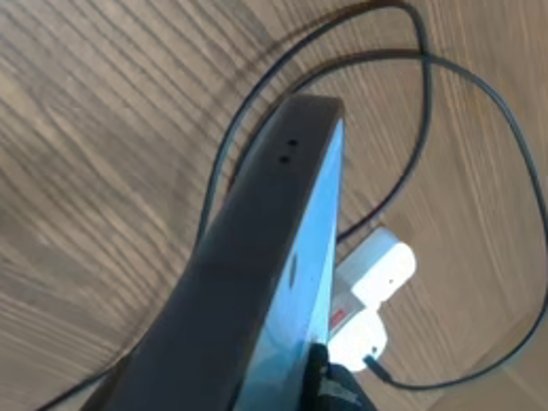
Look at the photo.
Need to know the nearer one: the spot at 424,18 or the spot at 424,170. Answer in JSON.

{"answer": "spot at 424,18"}

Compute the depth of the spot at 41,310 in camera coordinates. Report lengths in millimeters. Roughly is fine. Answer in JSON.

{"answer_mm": 400}

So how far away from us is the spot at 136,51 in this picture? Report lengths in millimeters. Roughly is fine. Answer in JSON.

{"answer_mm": 334}

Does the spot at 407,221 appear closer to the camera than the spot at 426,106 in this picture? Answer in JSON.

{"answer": false}

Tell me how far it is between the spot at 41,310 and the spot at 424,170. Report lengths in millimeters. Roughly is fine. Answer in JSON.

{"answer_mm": 313}

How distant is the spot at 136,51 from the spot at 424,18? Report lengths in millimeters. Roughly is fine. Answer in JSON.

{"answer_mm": 206}

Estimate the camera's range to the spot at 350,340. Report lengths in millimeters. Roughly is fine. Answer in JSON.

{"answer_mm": 528}

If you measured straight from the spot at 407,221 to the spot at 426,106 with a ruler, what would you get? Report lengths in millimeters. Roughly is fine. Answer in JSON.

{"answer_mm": 120}

